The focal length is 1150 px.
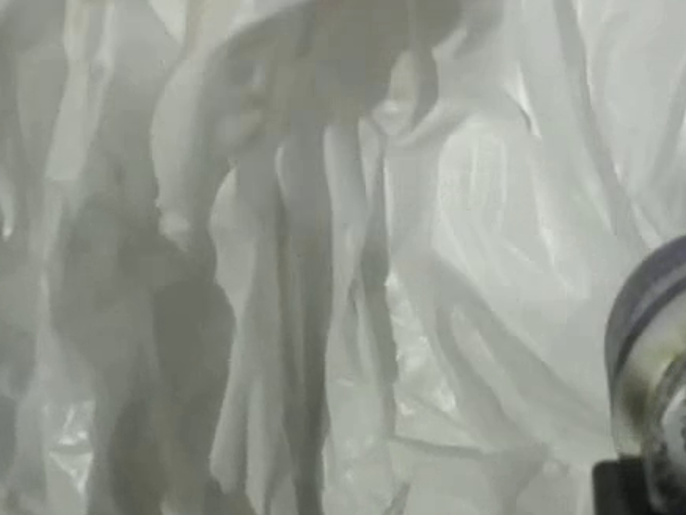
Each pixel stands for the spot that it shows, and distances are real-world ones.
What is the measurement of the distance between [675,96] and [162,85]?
0.339 ft

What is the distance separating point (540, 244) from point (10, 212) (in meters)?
0.107

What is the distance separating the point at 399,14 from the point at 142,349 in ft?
0.284

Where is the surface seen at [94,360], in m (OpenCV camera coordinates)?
(-0.046, 0.020, 0.233)

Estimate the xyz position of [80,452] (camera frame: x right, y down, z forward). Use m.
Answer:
(-0.049, 0.038, 0.233)

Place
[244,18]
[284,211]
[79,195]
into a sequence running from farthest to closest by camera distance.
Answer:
[284,211] > [79,195] > [244,18]

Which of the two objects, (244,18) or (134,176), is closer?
(244,18)

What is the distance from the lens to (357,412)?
0.273 m

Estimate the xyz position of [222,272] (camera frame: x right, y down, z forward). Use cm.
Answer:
(-2.4, 0.4, 25.4)

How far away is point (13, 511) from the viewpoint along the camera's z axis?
0.777 feet

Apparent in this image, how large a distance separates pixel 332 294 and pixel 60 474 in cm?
7.0

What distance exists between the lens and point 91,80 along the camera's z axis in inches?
8.96

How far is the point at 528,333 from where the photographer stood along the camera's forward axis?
0.857 feet

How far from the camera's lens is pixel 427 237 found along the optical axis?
0.265 meters

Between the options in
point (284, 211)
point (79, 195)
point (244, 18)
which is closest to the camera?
point (244, 18)

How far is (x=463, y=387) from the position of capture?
0.871 feet

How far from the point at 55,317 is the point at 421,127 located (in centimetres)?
8.7

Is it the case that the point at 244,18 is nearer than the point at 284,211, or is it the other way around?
the point at 244,18

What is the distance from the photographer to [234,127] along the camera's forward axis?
235 mm

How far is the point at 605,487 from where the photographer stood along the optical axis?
0.148 metres

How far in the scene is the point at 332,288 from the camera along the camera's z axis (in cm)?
26.8
